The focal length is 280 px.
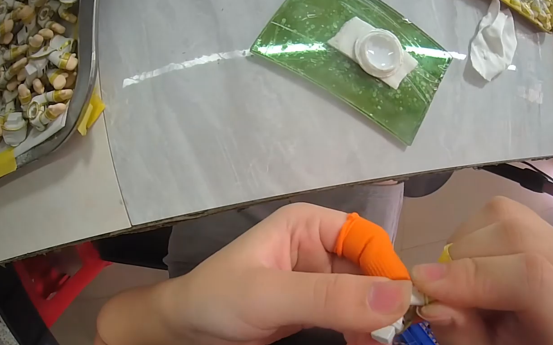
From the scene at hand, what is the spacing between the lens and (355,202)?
31.6 cm

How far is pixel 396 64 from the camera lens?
135 millimetres

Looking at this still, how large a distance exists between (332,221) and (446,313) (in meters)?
0.06

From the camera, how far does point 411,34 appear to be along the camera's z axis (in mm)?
136

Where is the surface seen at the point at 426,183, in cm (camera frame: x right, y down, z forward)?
(58.9, 3.0, 98.8)

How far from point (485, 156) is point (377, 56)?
11.6cm

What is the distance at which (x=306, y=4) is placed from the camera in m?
0.13

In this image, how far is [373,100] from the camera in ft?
0.47

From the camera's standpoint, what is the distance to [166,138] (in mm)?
140

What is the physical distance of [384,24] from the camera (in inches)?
5.23

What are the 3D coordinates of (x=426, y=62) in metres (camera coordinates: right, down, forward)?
(0.086, -0.070, 0.140)

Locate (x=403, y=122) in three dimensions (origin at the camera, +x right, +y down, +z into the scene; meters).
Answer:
(0.073, -0.031, 0.148)

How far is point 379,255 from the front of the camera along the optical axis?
101 mm

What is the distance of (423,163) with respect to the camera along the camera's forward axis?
0.16 meters
